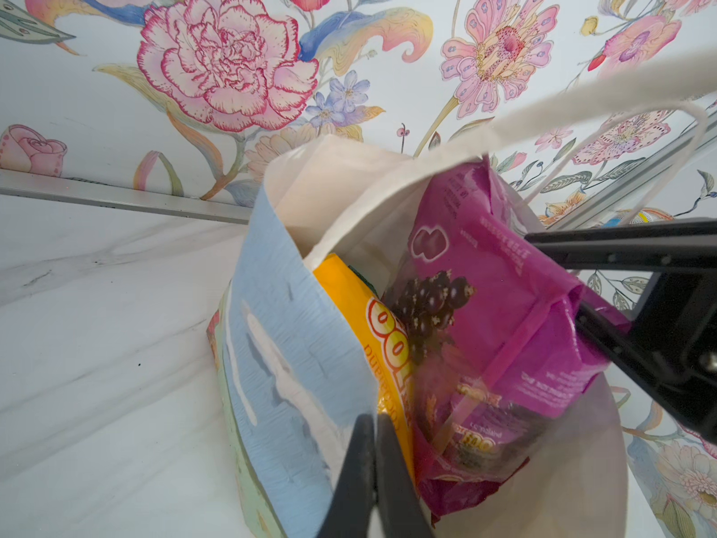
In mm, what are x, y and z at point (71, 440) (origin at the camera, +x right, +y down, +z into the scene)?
(-216, 121, 244)

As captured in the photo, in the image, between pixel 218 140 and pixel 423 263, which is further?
pixel 218 140

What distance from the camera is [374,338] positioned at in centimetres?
14.0

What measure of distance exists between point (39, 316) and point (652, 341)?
41.6 cm

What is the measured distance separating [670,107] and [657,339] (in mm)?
607

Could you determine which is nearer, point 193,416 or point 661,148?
point 193,416

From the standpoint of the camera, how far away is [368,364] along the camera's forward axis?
4.01 inches

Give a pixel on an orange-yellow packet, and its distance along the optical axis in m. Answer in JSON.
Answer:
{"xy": [368, 326], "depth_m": 0.141}

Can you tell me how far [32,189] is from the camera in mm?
324

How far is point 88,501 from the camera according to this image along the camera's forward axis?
23.3cm

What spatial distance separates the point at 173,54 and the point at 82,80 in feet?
0.270

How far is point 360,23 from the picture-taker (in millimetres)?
296

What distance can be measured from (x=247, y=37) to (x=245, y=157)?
13.1 cm

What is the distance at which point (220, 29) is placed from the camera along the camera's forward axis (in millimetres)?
275

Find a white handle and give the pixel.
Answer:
(601,88)

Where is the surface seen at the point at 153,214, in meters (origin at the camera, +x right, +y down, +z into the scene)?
(-0.233, -0.059, 0.357)

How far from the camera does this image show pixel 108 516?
0.767 ft

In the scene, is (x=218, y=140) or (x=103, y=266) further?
(x=218, y=140)

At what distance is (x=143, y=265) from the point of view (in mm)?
326
